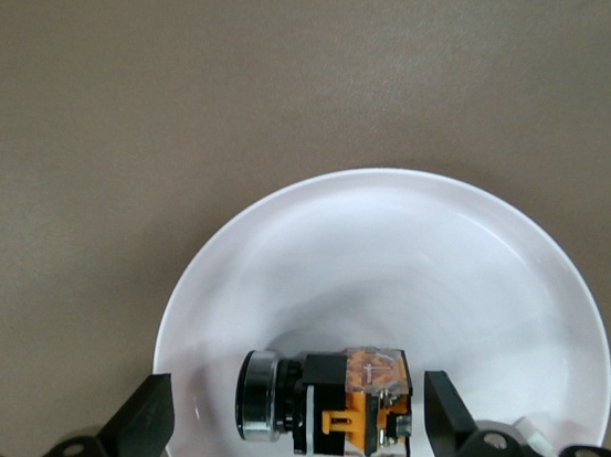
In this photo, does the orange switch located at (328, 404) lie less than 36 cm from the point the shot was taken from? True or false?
True
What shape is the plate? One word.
Round
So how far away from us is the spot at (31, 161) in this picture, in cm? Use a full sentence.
The estimated depth of the spot at (31, 161) from the camera is 18.9 cm.
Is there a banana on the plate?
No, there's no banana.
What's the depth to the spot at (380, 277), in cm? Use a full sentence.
From the look of it, the spot at (380, 277) is 17.9 cm from the camera.
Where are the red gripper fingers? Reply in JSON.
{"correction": "the gripper fingers are black, not red", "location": "bottom of the photo"}
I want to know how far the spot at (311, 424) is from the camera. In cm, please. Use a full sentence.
In camera coordinates, the spot at (311, 424) has a depth of 15.6 cm.
